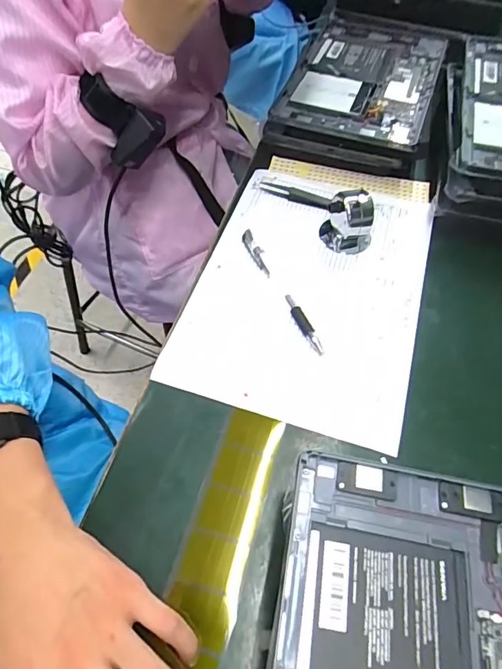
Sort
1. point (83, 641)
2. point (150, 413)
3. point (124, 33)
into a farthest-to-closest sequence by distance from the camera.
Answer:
point (124, 33) → point (150, 413) → point (83, 641)

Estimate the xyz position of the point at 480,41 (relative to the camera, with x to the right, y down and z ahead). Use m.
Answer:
(0.278, -0.355, 0.546)

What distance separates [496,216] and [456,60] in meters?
0.254

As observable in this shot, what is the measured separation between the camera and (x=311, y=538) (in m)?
0.266

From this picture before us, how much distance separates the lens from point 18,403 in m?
0.317

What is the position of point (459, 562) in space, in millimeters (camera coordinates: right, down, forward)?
(122, 133, 264)

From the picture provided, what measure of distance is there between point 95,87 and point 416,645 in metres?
0.542

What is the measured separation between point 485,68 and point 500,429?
41.2cm

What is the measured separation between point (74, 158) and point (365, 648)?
519 millimetres

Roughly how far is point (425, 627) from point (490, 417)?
0.188 metres

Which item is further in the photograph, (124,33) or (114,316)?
(114,316)

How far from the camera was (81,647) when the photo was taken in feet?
0.784

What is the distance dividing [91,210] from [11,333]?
0.377 metres

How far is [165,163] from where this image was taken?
0.639m

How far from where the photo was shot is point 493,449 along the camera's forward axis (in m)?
0.357

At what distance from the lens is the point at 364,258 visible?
0.468 m

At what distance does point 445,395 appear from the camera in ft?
1.263

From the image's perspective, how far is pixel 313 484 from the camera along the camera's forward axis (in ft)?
0.936

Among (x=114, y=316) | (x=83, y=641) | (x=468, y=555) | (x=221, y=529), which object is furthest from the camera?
(x=114, y=316)

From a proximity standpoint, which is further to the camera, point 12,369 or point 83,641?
point 12,369

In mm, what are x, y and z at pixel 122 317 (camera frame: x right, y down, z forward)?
(-356, -47, 1250)

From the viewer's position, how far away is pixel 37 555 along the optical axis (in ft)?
0.840
